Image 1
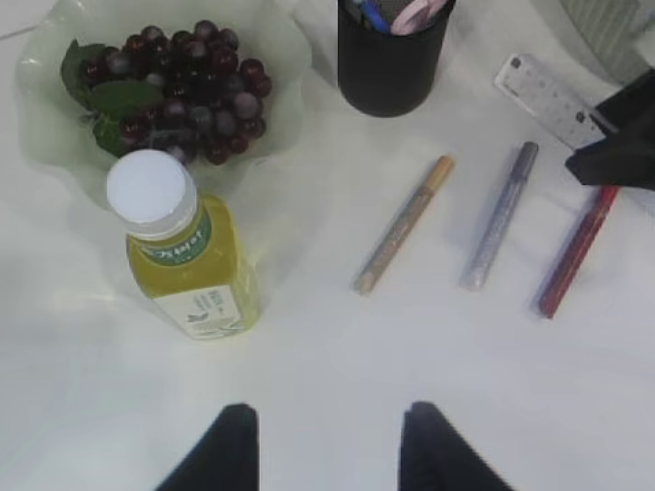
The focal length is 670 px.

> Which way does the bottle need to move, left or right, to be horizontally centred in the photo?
right
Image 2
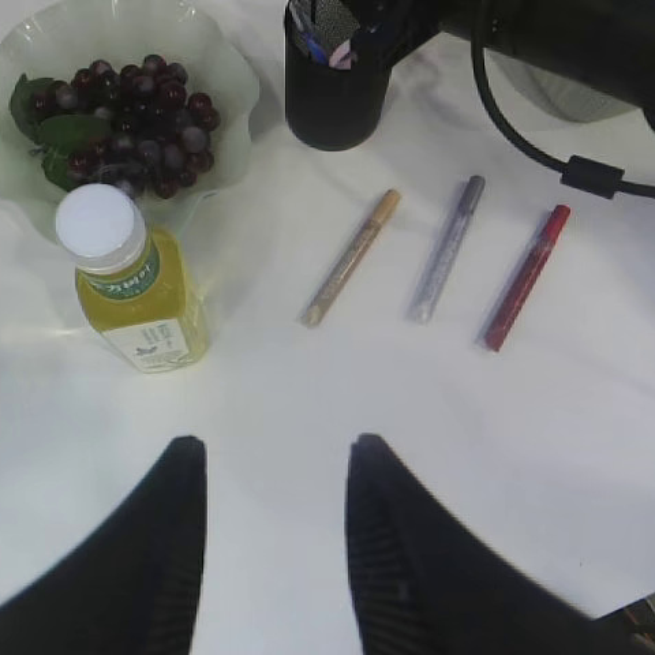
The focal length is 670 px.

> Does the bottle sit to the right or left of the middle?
left
